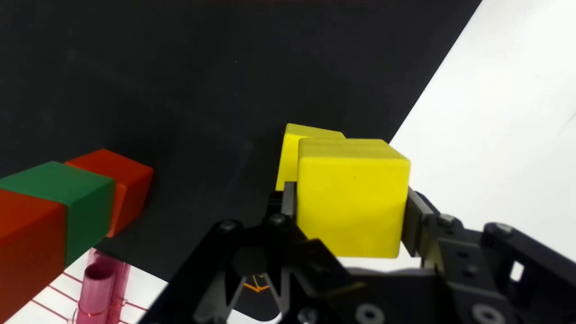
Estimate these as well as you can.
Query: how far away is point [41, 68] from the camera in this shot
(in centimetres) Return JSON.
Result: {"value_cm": 26.5}
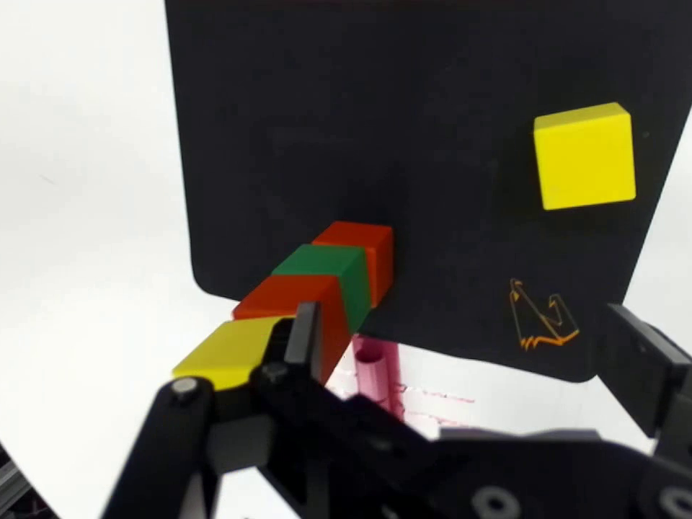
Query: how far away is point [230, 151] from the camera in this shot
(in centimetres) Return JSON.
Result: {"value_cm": 41.5}
